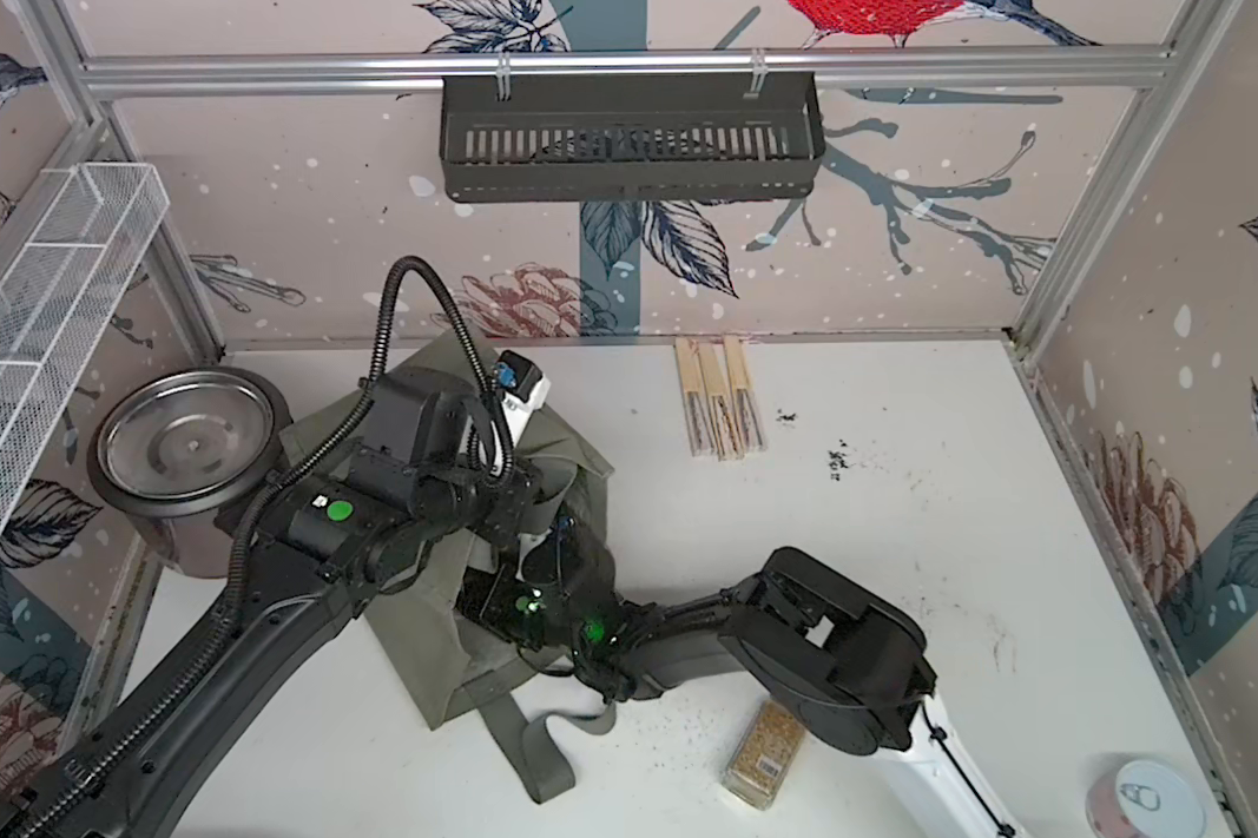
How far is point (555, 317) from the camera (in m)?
1.255
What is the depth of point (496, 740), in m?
0.872
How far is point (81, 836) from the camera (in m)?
0.399
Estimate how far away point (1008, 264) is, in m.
1.189
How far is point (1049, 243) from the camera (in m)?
1.151
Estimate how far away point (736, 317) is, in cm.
125.3
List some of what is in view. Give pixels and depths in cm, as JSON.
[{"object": "white round tin can", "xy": [1137, 810], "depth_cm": 77.4}, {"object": "white wire mesh basket", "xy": [47, 301], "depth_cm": 84.5}]
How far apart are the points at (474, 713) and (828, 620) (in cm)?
40.7
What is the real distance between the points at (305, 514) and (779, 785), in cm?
54.3
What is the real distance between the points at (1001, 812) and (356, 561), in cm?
50.6
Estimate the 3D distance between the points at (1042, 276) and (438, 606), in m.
0.962
